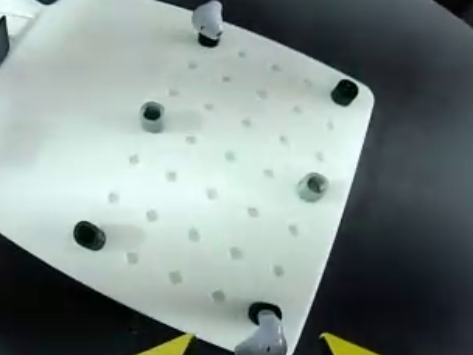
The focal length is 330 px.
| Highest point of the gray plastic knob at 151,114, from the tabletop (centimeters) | 1.7 |
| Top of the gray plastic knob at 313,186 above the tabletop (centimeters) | 1.7 |
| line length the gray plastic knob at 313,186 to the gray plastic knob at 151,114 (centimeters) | 8.1 |
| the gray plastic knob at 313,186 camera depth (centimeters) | 14.9 |
